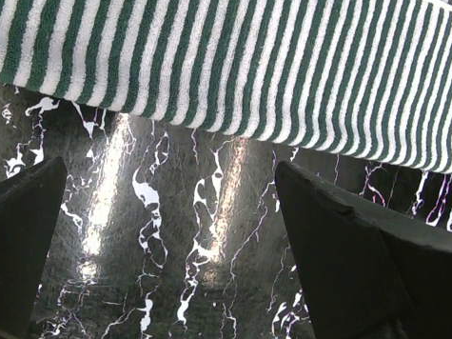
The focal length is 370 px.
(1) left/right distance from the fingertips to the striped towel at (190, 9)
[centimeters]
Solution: 1.3 cm right.
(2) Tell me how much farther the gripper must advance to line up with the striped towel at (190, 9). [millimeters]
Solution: Approximately 162 mm.
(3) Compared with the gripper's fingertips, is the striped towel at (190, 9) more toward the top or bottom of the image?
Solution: Top.
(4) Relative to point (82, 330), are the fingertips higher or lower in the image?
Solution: Higher.
